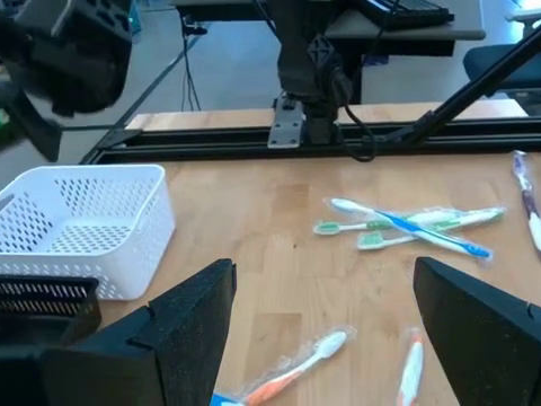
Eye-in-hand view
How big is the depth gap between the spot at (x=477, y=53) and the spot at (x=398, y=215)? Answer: Roughly 146 cm.
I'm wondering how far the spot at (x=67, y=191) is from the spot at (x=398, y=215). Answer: Looks like 43 cm.
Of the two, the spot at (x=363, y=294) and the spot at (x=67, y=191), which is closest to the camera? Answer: It's the spot at (x=363, y=294).
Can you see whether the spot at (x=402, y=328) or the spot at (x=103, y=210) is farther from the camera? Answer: The spot at (x=103, y=210) is farther.
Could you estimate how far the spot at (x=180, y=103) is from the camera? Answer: 284 cm or so.
